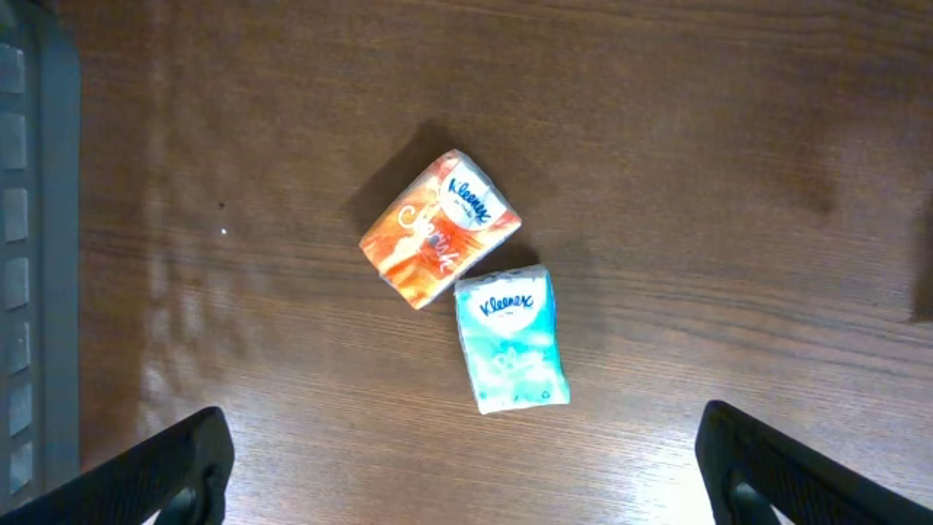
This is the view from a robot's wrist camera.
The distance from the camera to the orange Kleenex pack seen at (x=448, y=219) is 251 mm.
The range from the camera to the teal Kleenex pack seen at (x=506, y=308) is 251 mm.
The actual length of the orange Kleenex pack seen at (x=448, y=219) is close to 77 mm.
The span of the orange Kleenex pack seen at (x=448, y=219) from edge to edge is 53 mm.
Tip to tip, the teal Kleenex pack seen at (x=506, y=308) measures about 76 mm.
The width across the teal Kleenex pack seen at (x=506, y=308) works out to 50 mm.
